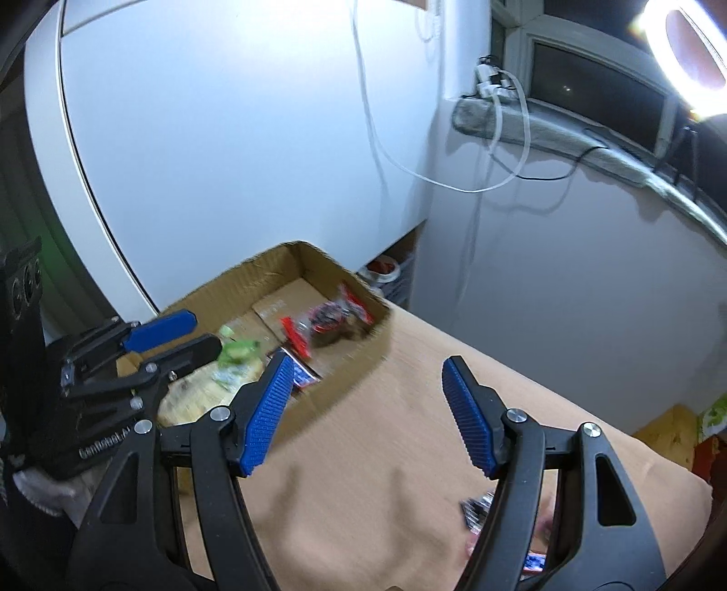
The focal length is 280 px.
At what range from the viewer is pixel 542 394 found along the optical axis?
0.771ft

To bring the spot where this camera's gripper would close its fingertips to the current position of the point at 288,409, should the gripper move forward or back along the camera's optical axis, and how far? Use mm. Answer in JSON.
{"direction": "forward", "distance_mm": 55}

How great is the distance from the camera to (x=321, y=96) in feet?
1.000

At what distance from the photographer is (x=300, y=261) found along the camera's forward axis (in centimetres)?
34.3

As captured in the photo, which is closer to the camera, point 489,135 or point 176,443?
point 176,443

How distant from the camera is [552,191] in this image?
1.471 ft

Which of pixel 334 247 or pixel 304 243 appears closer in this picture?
pixel 304 243

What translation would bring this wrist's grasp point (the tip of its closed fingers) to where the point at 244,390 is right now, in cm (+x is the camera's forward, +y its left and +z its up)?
(-4.3, 4.3, 0.1)

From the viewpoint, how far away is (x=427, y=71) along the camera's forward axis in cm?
42.3

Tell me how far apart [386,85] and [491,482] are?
21.28 inches

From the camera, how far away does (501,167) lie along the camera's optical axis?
0.500 m

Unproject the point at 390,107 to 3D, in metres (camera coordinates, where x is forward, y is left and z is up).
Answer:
(0.410, -0.043, 0.308)

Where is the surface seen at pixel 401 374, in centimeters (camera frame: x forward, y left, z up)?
(26.5, -3.5, -8.5)

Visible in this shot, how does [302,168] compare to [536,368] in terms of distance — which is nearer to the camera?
[302,168]

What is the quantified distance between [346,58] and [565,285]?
62.2 centimetres

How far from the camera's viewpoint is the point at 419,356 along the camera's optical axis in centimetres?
27.9

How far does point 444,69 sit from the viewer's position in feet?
1.455

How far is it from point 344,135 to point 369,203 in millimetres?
152

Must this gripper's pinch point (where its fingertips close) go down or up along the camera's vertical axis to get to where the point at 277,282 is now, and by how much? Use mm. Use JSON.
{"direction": "up", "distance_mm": 43}

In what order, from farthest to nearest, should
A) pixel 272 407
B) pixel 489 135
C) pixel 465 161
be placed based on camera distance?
pixel 465 161 → pixel 489 135 → pixel 272 407

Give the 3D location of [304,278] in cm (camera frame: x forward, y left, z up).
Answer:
(35.8, 8.0, 1.1)

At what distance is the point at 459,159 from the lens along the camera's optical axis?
1.835ft

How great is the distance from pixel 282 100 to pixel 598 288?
0.679 meters

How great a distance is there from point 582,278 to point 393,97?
535 millimetres

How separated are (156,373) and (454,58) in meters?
0.712

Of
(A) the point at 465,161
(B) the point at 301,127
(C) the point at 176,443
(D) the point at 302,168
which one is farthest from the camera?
(A) the point at 465,161

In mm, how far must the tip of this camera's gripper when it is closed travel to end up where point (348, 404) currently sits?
137
